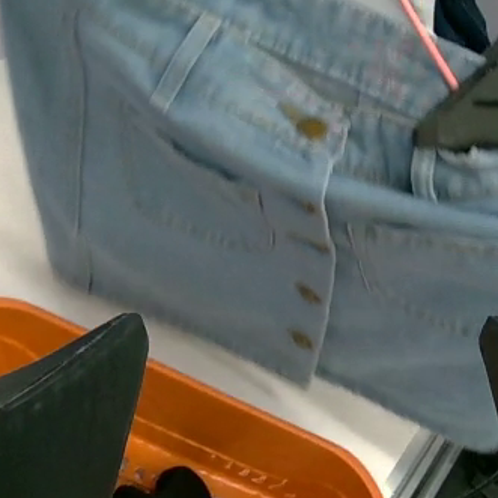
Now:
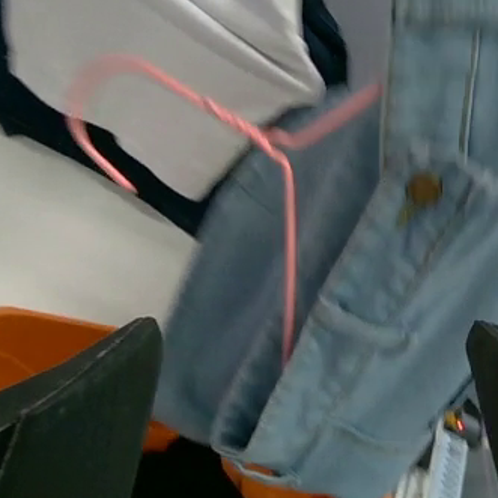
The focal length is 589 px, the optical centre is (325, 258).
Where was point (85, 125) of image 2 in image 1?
hidden
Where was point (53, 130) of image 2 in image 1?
hidden
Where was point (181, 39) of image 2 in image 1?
hidden
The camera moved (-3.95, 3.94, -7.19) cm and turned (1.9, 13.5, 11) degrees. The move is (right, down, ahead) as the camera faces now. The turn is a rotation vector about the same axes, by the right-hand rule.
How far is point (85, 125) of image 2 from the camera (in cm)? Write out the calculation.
Match in image 1: hidden, so can't triangulate
Depth ≈ 75.5 cm
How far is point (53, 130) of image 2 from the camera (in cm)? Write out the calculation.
Match in image 1: hidden, so can't triangulate
Depth ≈ 78.1 cm
